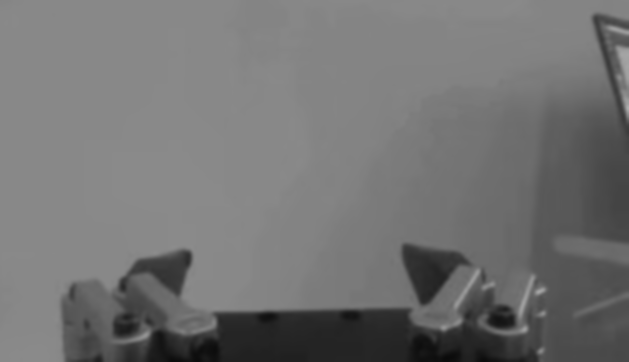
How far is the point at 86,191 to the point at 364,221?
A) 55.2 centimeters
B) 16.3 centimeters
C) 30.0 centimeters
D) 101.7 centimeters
C
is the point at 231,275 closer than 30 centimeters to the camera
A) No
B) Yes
A
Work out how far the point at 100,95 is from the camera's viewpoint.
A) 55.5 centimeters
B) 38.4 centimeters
A
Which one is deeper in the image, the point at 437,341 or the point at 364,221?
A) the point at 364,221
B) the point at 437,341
A
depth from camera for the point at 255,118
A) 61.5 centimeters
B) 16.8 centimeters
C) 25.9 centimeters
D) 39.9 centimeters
A
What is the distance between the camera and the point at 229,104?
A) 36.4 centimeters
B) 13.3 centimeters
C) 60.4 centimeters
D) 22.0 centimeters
C
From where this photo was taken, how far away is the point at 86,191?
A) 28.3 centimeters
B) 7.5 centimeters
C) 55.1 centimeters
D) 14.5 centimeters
C
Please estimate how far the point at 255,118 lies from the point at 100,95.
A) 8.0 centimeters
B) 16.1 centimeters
B
